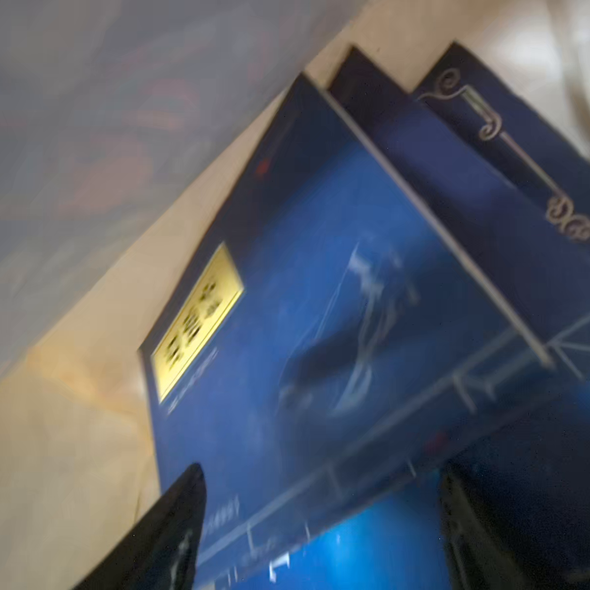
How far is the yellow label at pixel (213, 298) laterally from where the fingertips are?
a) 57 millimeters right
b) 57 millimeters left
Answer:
b)
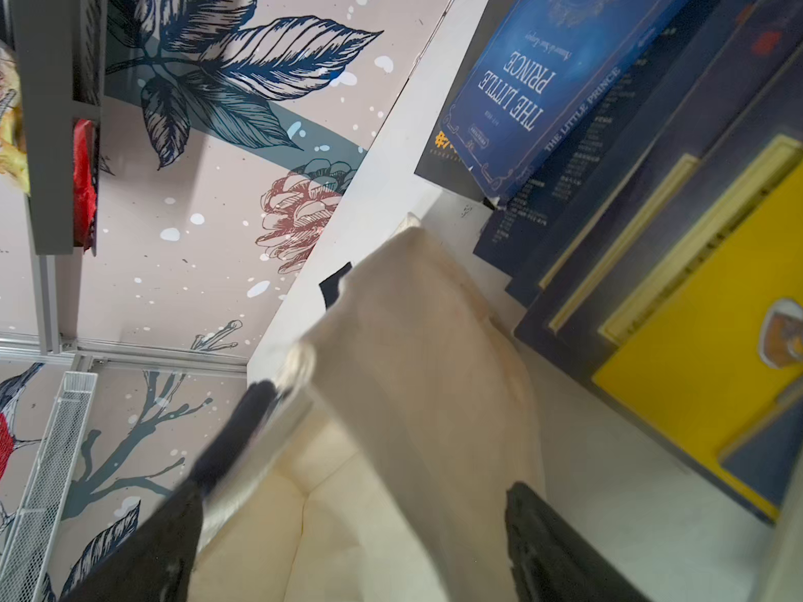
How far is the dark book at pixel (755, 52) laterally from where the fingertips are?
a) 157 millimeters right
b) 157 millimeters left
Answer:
a)
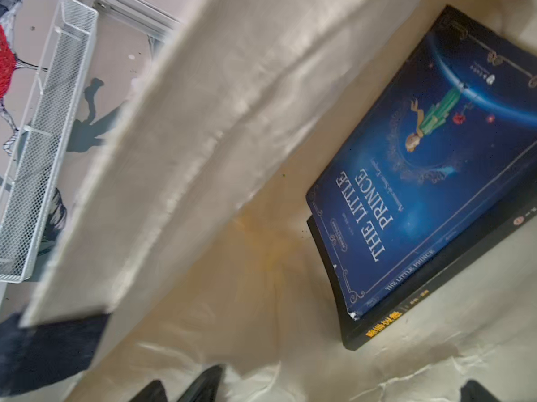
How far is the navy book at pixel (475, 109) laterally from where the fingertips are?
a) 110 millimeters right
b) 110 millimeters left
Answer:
a)
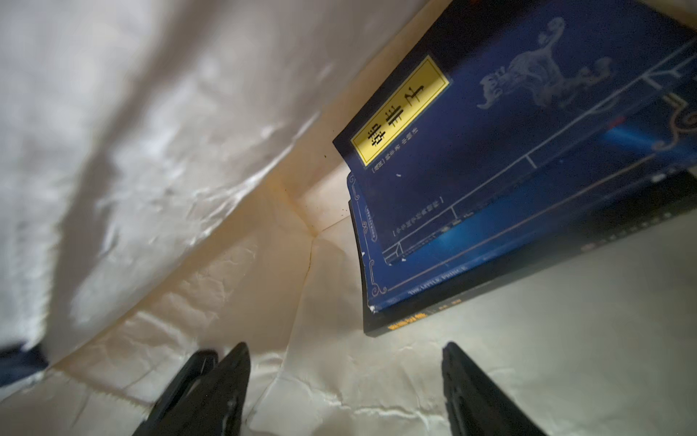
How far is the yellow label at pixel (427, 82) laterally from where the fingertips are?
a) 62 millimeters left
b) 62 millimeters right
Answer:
b)
